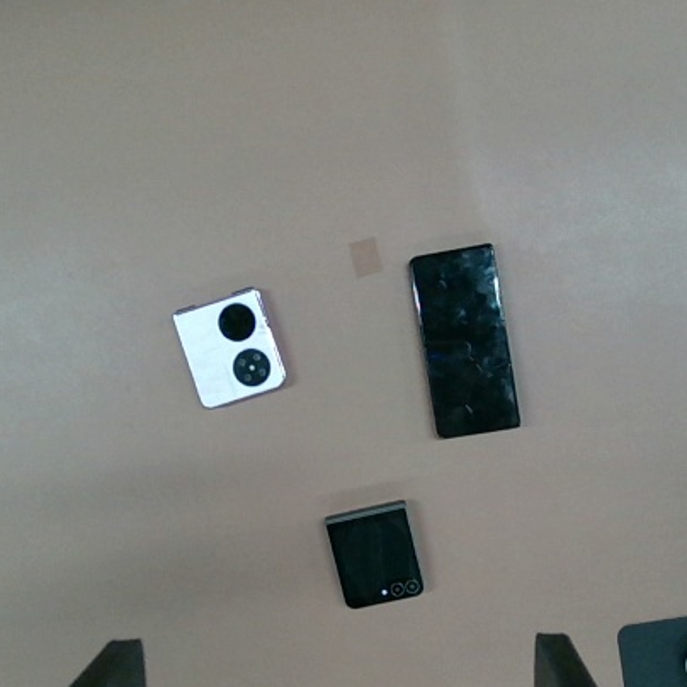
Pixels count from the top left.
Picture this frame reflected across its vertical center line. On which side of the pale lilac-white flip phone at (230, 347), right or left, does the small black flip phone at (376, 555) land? left
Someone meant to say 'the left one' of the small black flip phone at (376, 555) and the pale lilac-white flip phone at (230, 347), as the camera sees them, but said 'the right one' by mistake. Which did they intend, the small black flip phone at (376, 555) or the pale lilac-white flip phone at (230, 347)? the pale lilac-white flip phone
